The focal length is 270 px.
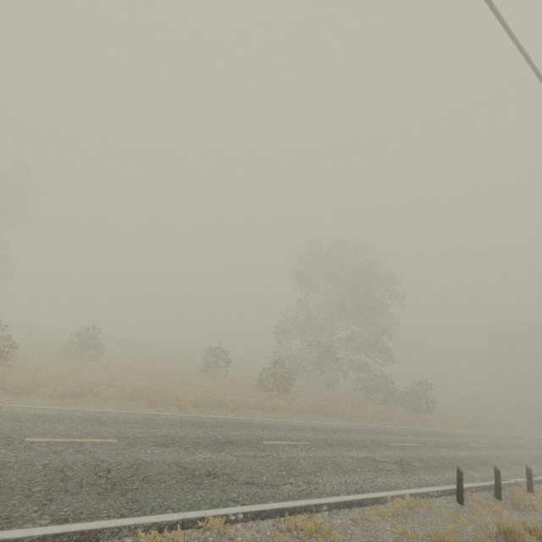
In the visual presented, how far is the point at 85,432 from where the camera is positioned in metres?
8.45

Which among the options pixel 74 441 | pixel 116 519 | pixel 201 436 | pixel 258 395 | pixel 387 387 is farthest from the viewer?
pixel 387 387

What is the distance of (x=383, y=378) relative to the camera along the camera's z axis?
2959 cm

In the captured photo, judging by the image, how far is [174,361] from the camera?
32125mm

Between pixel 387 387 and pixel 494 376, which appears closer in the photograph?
pixel 387 387

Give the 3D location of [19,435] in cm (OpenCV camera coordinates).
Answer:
(-691, 452, 744)

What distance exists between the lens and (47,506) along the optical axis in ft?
16.9

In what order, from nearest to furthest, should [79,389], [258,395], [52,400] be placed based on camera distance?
[52,400] < [79,389] < [258,395]

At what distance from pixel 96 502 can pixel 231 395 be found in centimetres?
1434

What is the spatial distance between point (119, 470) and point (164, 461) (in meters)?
1.20

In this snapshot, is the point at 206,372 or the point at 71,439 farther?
the point at 206,372

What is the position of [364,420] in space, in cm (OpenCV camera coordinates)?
(693, 1107, 2008)

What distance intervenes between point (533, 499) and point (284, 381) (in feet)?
51.9

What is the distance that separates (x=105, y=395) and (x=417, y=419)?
81.6ft

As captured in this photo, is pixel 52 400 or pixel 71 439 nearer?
pixel 71 439

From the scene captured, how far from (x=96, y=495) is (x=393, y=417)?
2269cm

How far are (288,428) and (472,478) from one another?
7.86 metres

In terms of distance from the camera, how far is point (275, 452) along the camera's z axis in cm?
974

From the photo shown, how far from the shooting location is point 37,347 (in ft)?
77.3
